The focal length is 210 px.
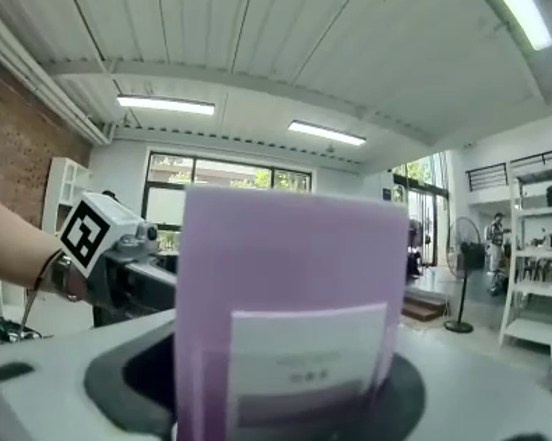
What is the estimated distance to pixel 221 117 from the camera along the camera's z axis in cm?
301.4

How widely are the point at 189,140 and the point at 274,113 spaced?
1.747 metres

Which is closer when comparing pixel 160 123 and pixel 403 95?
pixel 403 95

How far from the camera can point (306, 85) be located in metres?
2.255

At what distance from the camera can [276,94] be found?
2184 millimetres

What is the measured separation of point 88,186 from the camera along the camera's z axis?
3010mm

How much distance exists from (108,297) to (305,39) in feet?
7.495

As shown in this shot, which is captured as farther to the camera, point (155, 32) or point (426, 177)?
point (426, 177)

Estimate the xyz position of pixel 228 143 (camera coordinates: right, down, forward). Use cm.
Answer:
(-89.3, -148.1, 378.6)

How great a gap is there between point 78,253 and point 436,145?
428.6cm

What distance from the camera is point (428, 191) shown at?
5052mm

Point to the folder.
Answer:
[288, 300]

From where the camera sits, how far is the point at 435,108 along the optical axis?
232.9cm

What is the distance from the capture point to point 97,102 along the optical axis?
7.393 feet

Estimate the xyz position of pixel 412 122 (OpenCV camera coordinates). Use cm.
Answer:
(212.8, -147.4, 278.3)

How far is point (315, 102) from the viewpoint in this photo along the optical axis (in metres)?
2.374

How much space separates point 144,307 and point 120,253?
0.064 metres

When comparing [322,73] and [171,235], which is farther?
[171,235]
